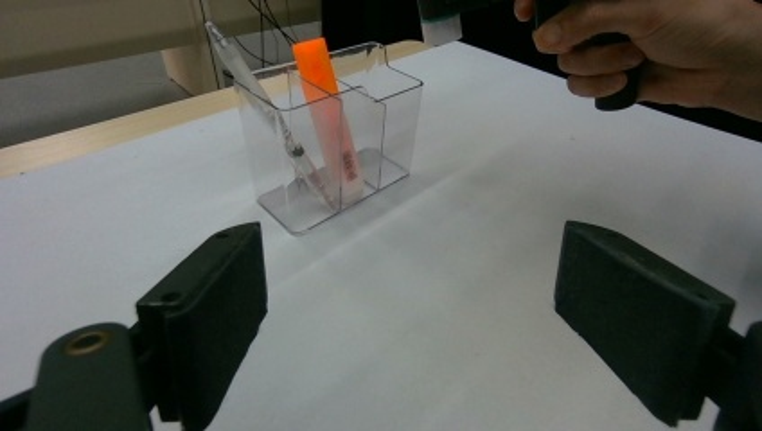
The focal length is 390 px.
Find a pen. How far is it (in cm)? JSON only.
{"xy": [225, 49], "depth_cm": 23.6}
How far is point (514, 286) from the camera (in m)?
0.263
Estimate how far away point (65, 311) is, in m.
0.226
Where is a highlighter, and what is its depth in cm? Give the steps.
Position in the image: (310, 49)
Endpoints: (308, 40), (351, 201)
Size in the image = sqrt((351 - 308)**2 + (201 - 40)**2) = 167 px
True size ~ 11.9 cm
Depth = focal length * true size / size in the image = 390 * 11.9 / 167 = 27.8 cm
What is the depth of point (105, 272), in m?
0.249
